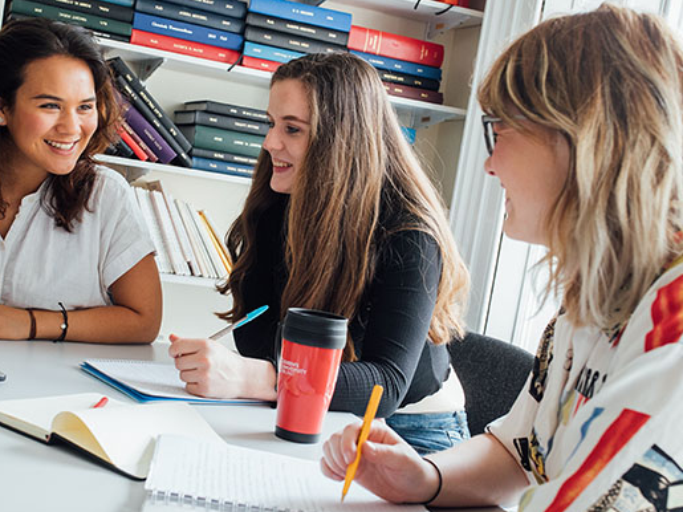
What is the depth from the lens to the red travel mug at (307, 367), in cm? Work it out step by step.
Opposite edges: (317, 310), (295, 442)
Actual size parallel to the image plane ≈ 17.2 cm
Apparent size = √((317 − 295)² + (442 − 310)²) = 134 px
Focal length ≈ 860 px
Depth = focal length × actual size / apparent size = 860 × 17.2 / 134 = 110.4 cm
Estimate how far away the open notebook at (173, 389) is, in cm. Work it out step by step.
Opposite edges: (81, 363), (257, 402)
Actual size parallel to the image plane ≈ 27.6 cm
Apparent size = √((257 − 81)² + (402 − 363)²) = 180 px
Depth = focal length × actual size / apparent size = 860 × 27.6 / 180 = 131.9 cm
